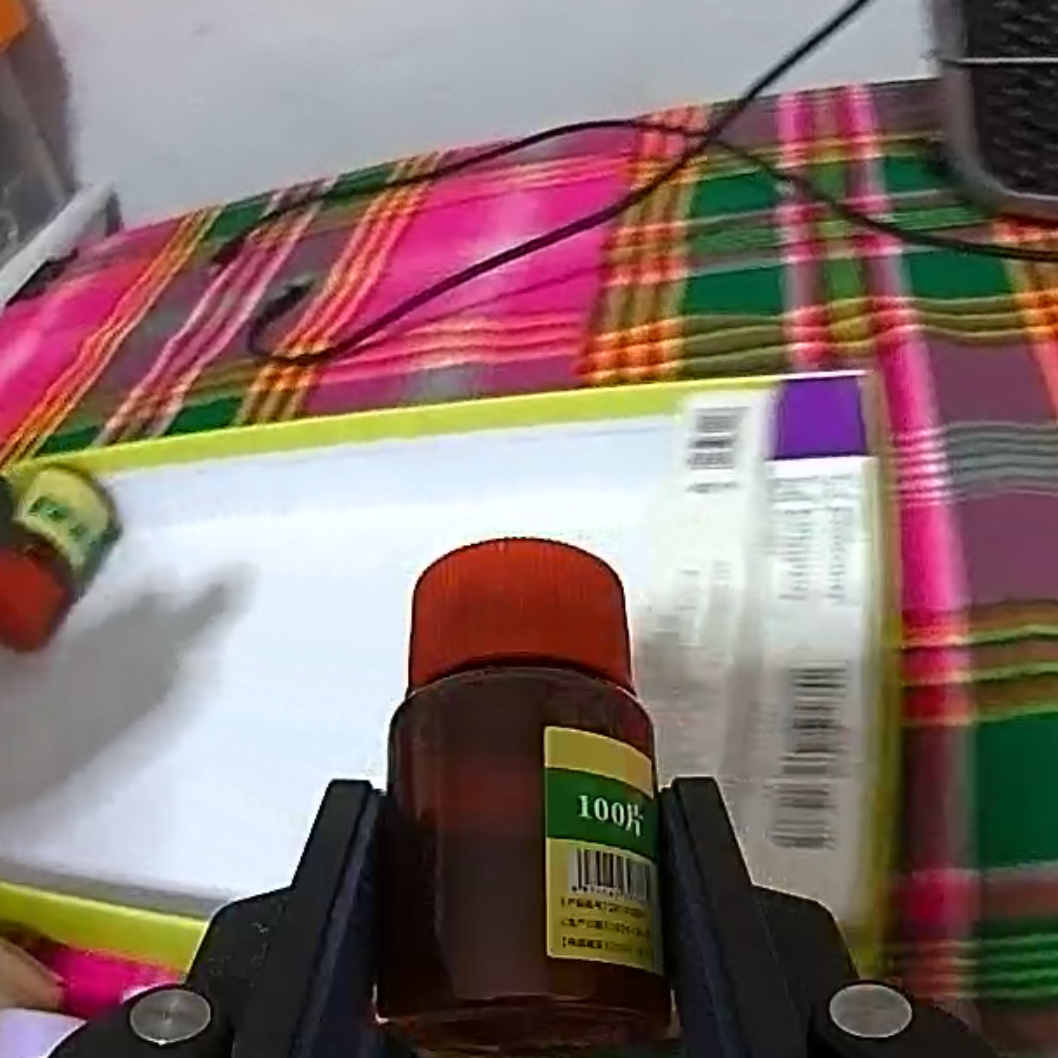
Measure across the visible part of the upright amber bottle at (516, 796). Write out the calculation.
Physical size: about 2.9 cm
Endpoints: (389, 805), (658, 787)
Apparent size = sqrt((658 - 389)^2 + (805 - 787)^2) = 270 px
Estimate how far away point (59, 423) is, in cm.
43.7
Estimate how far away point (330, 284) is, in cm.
44.7
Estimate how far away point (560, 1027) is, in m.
0.099
